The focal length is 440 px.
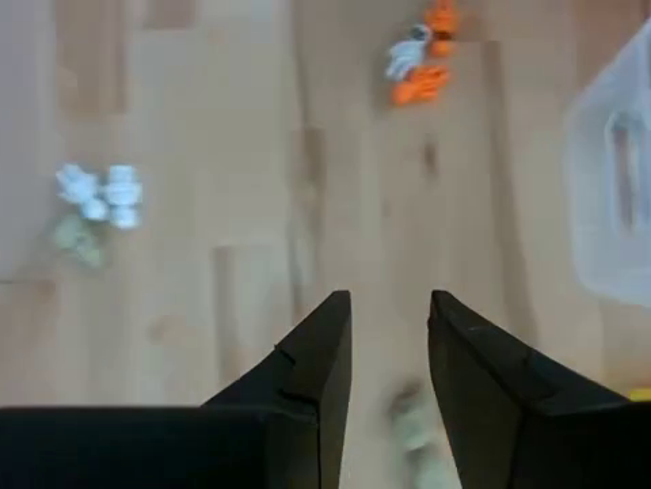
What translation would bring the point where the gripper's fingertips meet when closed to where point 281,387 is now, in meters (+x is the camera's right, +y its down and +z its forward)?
(-0.025, 0.002, -0.045)

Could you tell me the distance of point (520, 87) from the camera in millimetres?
252

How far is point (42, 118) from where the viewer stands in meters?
0.262

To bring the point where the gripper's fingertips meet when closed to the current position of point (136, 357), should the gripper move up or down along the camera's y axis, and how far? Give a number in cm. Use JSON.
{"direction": "down", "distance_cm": 4.5}

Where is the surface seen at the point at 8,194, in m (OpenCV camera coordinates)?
(-0.178, -0.028, 0.260)

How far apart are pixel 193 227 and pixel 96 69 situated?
0.354 ft

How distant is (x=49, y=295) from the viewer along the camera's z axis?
0.256 meters

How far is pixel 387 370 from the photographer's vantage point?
9.69 inches

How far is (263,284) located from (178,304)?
4.9 centimetres

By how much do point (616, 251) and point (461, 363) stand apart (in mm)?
219

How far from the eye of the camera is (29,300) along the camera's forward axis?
0.256 meters

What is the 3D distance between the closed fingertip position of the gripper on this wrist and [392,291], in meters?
0.142

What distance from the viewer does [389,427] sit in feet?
0.801

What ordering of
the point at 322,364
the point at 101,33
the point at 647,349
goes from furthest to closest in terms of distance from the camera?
1. the point at 101,33
2. the point at 647,349
3. the point at 322,364

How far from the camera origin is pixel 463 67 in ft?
0.833

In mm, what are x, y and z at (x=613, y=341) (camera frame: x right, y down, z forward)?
(166, 56, 241)

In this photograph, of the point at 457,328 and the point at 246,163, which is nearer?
the point at 457,328

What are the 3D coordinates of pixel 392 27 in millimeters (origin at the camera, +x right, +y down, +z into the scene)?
(40, -128, 257)

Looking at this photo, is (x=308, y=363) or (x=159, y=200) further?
(x=159, y=200)

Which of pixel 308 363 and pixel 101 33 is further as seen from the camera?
pixel 101 33

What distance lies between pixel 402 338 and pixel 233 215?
0.118 metres

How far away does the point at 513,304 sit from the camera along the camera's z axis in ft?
0.804

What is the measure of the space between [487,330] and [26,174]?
0.898ft

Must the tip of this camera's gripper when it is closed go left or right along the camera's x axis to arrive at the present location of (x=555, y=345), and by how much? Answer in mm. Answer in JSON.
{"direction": "right", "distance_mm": 113}

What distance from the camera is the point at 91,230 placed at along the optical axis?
9.91 inches

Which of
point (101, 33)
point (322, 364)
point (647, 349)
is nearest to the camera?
point (322, 364)
